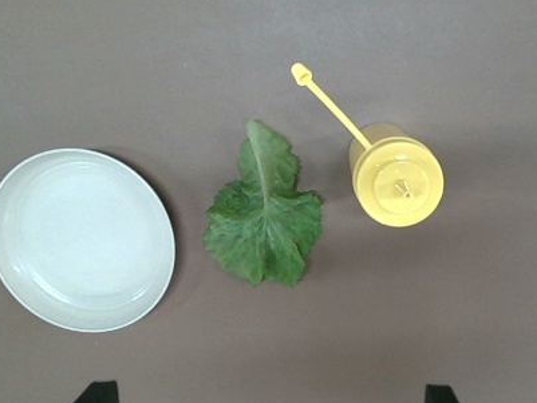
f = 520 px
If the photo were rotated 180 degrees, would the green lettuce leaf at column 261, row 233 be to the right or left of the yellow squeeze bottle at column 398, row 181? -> Right
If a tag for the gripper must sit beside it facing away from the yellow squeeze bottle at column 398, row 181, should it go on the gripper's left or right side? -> Left
